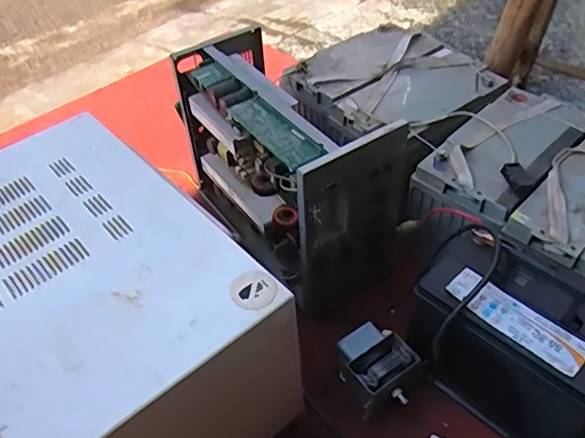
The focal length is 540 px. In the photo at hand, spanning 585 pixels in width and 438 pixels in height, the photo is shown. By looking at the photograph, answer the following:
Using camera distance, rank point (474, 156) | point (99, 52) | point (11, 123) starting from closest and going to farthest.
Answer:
point (474, 156) < point (11, 123) < point (99, 52)

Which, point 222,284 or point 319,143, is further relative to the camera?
point 319,143

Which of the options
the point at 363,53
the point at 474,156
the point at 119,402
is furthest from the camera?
the point at 363,53

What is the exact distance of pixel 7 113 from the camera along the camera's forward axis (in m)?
1.457

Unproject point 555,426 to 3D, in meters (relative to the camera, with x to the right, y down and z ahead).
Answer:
(0.335, 0.264, 0.693)

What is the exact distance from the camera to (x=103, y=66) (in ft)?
5.310

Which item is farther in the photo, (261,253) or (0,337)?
(261,253)

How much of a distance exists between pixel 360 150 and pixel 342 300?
1.026 feet

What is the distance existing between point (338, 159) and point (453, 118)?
0.347 meters

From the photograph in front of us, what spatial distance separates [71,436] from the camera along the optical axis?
0.503 meters

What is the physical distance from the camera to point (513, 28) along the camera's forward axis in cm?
103.3

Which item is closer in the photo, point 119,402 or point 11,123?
point 119,402

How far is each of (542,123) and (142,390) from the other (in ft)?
2.528

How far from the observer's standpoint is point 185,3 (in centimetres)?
190.7

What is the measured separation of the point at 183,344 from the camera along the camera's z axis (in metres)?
0.568

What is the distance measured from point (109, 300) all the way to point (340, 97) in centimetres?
59.3

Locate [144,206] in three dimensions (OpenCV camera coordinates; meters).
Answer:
(-0.193, -0.017, 0.712)

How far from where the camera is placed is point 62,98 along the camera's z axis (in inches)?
60.20

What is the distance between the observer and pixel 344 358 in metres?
0.801

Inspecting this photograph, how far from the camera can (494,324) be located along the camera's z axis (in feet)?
2.237

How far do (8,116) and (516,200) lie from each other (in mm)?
1285

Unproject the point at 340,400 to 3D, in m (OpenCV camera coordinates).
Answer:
(0.073, 0.272, 0.817)

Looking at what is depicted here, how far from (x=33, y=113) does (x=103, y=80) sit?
21.2cm
